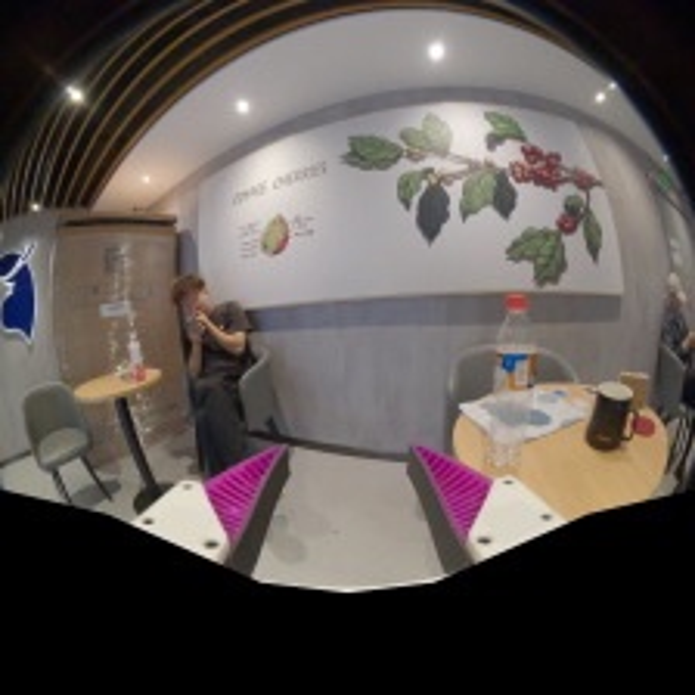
depth of point column 380, row 386
I need it in cm. Number only. 159.2
Locate a bottle and estimate the distance from the camera (cm). column 516, row 339, 28.7 centimetres
Guess how far point column 560, row 318 is from the lens. I need it in cm. Number only. 112.8
